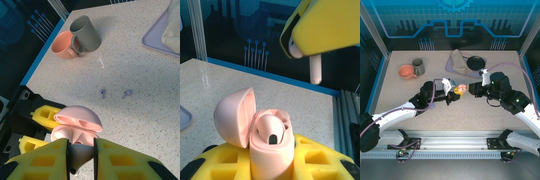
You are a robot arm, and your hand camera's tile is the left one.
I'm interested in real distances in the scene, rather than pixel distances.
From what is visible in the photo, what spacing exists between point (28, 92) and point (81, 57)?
0.447 metres

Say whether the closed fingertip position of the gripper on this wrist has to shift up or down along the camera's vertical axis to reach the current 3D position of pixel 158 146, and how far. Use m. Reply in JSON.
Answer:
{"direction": "down", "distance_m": 0.093}

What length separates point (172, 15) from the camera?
0.440m

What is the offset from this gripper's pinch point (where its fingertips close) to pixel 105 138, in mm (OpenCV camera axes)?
(47, 99, 316)

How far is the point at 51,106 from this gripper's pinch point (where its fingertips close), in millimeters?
78

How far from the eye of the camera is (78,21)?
0.547 metres

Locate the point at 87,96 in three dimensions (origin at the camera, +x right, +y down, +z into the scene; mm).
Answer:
(-10, 24, 503)

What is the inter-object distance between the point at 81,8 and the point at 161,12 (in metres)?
0.440

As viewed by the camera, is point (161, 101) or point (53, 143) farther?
point (161, 101)

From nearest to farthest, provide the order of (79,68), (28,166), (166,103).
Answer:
(28,166) → (166,103) → (79,68)

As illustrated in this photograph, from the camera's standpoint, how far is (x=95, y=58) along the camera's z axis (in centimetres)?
57.0

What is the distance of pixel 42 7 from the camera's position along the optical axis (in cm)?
77.6

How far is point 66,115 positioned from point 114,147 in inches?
2.48

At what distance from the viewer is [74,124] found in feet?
0.444

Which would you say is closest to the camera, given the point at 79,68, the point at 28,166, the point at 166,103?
the point at 28,166

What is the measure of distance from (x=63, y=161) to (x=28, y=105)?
0.115 meters

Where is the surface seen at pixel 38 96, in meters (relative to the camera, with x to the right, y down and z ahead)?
(-0.071, 0.009, 0.196)

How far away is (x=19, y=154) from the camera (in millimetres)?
133

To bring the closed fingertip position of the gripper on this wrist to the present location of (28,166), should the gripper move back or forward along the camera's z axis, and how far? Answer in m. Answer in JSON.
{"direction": "back", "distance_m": 0.034}

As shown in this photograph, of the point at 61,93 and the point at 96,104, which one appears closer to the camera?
the point at 96,104

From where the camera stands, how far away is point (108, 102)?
17.95 inches

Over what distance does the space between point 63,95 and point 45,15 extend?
51.9 cm

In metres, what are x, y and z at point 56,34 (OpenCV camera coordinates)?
(-0.190, -0.316, 0.828)

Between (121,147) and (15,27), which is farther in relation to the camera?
(15,27)

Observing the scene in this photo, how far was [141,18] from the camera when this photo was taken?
0.550 meters

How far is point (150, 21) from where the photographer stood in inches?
20.63

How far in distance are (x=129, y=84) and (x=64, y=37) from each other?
35.6cm
